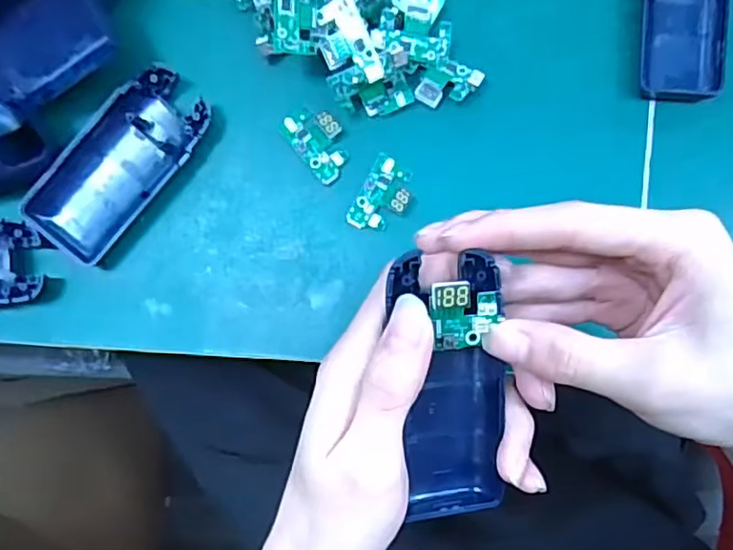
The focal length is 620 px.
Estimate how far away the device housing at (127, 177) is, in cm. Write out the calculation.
Edges: (180, 78), (43, 237)
Actual span ~ 10.7 cm
Span in the image = sqrt((180 - 43)**2 + (237 - 78)**2) = 210 px
Distance = focal length * actual span / span in the image = 620 * 10.7 / 210 = 31.6 cm
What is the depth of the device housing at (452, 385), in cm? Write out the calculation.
Edges: (416, 251), (439, 518)
Actual span ~ 10.1 cm
Span in the image = sqrt((439 - 416)**2 + (518 - 251)**2) = 268 px
Distance = focal length * actual span / span in the image = 620 * 10.1 / 268 = 23.4 cm
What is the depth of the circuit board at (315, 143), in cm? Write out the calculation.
Edges: (286, 116), (338, 179)
Actual span ~ 4.3 cm
Span in the image = sqrt((338 - 286)**2 + (179 - 116)**2) = 82 px
Distance = focal length * actual span / span in the image = 620 * 4.3 / 82 = 32.5 cm
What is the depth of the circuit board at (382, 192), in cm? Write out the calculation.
Edges: (394, 158), (355, 227)
Actual span ~ 4.2 cm
Span in the image = sqrt((394 - 355)**2 + (227 - 158)**2) = 79 px
Distance = focal length * actual span / span in the image = 620 * 4.2 / 79 = 33.0 cm
